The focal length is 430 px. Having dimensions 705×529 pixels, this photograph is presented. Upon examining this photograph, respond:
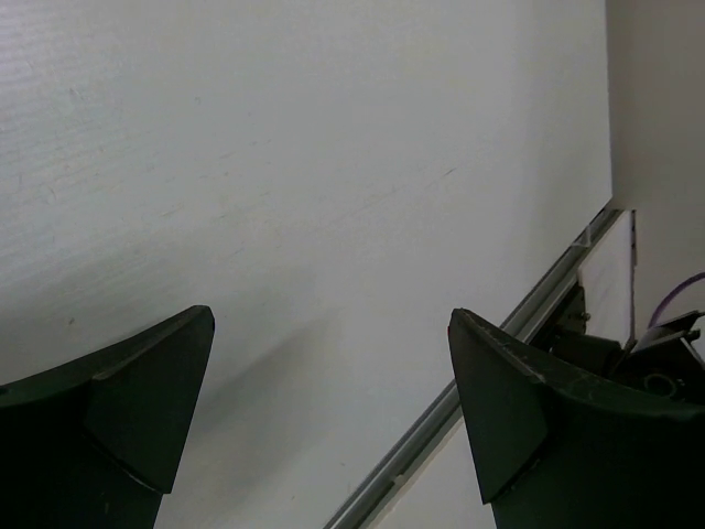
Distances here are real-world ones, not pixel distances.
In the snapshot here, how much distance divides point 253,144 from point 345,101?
0.207 ft

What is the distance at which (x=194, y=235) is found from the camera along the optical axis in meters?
0.183

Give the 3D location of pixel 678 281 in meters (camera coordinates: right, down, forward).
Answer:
(0.477, 0.018, 0.611)

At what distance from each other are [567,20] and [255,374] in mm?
437

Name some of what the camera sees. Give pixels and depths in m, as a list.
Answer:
- metal rail (436, 425): 0.337 m

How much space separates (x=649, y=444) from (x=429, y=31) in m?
0.279

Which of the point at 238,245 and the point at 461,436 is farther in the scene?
the point at 461,436

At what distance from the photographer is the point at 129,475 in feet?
0.313

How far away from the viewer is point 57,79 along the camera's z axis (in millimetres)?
143

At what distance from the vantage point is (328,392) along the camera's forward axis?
25.0 cm

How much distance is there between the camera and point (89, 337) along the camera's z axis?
0.525 feet

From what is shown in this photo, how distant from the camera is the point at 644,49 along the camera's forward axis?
1.641 ft

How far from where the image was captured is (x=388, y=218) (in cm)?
26.7

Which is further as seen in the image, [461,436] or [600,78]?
[600,78]

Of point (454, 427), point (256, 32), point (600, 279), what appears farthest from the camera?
point (600, 279)

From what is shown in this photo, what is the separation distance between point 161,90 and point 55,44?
0.035 metres

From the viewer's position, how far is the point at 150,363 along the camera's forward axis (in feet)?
0.344

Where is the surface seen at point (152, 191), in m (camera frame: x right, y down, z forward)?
(-0.075, -0.030, 0.169)
